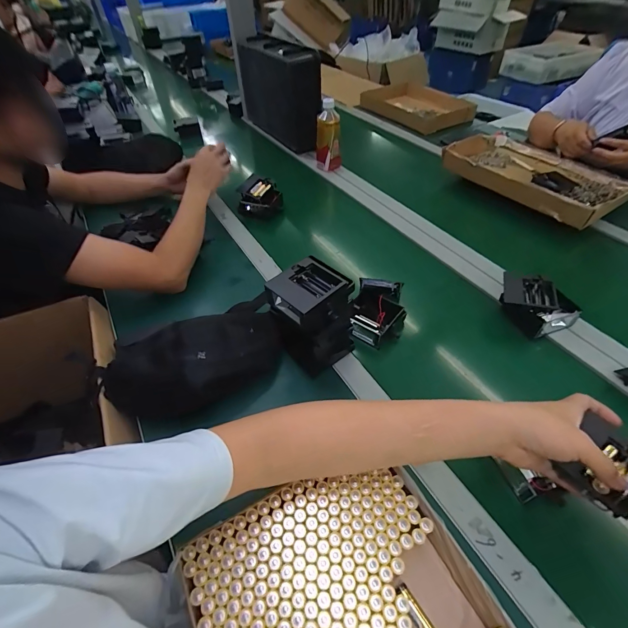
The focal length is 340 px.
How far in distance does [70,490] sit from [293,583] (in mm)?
231

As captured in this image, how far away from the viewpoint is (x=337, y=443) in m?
0.342

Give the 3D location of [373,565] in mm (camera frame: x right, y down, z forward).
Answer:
(59, 251, 342)

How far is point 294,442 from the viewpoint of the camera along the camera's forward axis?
0.336 metres

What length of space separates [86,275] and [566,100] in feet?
4.658

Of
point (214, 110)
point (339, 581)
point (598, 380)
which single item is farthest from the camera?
point (214, 110)

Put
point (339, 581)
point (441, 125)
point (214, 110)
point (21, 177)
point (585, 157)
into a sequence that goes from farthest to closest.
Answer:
point (214, 110) → point (441, 125) → point (585, 157) → point (21, 177) → point (339, 581)

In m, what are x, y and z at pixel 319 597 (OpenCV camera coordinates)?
(0.005, 0.272, 0.328)

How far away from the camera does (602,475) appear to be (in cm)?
32.8

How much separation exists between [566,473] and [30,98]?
1005mm

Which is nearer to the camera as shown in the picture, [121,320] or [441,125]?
[121,320]

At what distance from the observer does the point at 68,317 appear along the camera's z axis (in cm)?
63.8

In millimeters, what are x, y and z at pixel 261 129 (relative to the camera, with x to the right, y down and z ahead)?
(-207, -732, 1358)

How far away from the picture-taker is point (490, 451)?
1.137 feet

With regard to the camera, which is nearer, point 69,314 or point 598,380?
point 598,380

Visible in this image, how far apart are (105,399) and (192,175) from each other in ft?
1.867

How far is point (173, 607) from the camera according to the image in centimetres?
33.7

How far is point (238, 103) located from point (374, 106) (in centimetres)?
59.3

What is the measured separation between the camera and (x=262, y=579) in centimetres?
34.0

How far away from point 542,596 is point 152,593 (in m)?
0.388

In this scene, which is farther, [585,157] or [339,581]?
[585,157]

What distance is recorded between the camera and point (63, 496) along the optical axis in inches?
8.85

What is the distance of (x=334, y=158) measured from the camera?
40.81 inches
